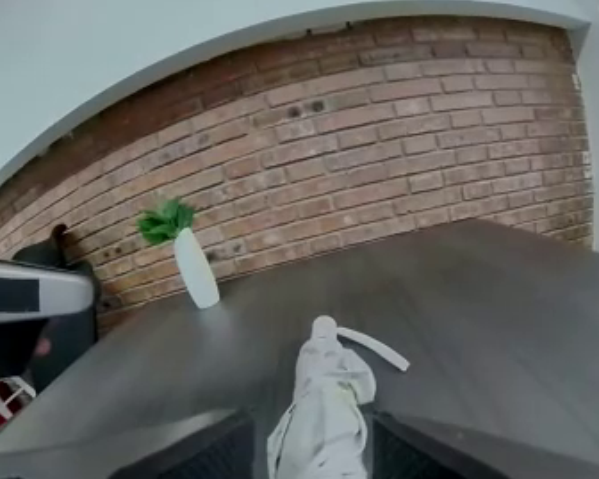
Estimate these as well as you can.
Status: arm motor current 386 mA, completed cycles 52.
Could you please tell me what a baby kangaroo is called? A joey.
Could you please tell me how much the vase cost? I'm sorry, but the photo can't tell me what the vase cost.
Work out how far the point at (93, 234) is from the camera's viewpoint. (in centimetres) 89.1 cm
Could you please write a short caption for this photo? A gripper reaches toward a pale bundled fabric item on a dark table in front of a brick wall.
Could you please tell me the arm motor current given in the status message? The arm motor current is 386 mA.
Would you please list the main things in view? Brick wall, dark table, white vase, green leaves, pale fabric item with a strap, gripper jaws.
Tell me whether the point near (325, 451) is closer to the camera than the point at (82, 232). yes
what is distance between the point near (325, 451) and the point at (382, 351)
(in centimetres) 19.3 cm
